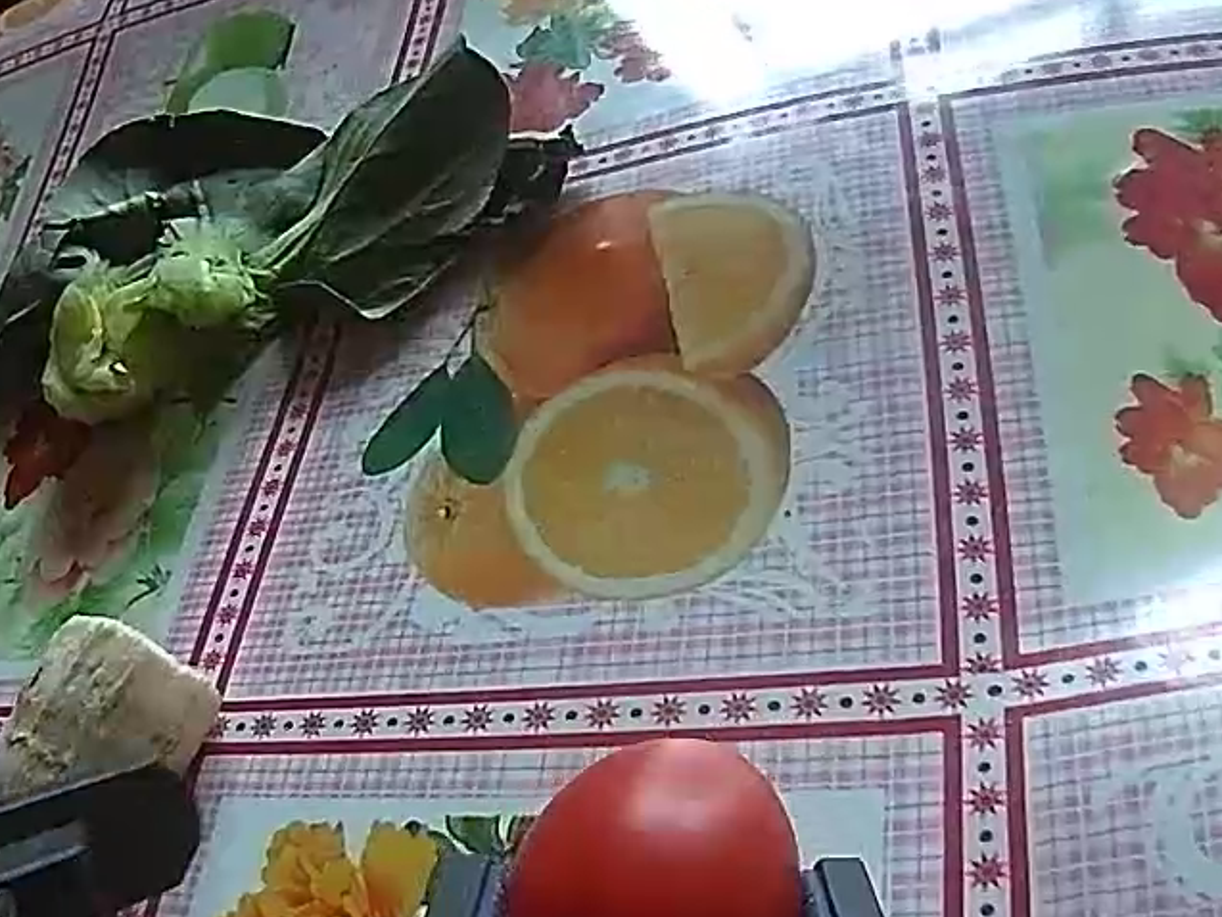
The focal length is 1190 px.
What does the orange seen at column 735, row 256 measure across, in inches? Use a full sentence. The orange seen at column 735, row 256 is roughly 1.0 inches across.
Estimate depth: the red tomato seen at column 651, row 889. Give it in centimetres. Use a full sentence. Seen from the camera, the red tomato seen at column 651, row 889 lies at a depth of 11.0 centimetres.
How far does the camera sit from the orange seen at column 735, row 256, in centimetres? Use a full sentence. Looking through the camera, the orange seen at column 735, row 256 is about 20.3 centimetres away.
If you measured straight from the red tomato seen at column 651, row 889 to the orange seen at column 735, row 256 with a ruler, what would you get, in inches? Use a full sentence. Between the red tomato seen at column 651, row 889 and the orange seen at column 735, row 256, the distance is 5.0 inches.
